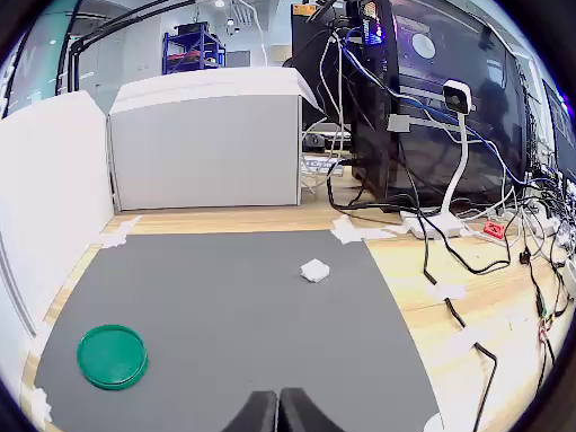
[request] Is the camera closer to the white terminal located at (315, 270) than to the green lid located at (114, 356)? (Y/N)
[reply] N.
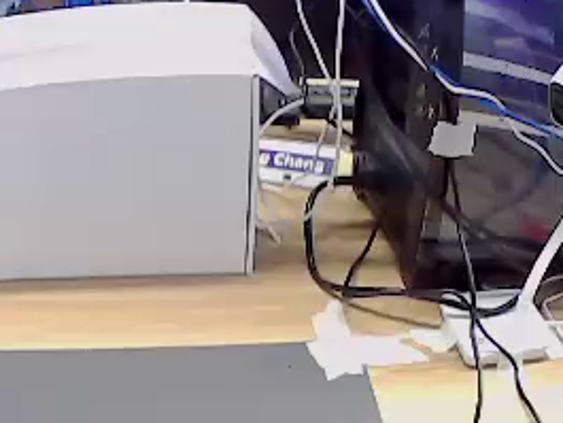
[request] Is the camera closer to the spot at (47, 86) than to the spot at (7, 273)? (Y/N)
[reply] Y.
